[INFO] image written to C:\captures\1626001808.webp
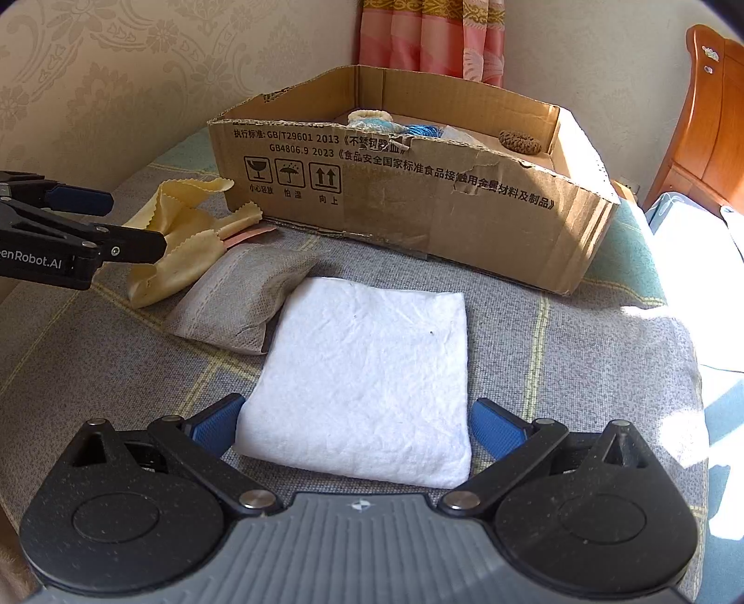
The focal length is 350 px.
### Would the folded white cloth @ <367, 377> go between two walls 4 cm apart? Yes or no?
no

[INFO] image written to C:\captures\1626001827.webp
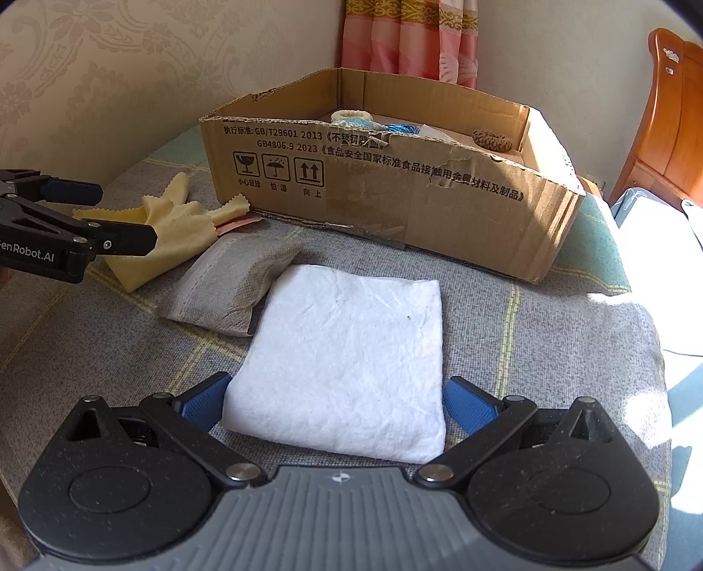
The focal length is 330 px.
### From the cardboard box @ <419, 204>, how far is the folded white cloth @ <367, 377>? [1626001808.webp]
about 9.7 cm

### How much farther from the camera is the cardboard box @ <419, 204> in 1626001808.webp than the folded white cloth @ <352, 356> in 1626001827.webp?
2.5 cm

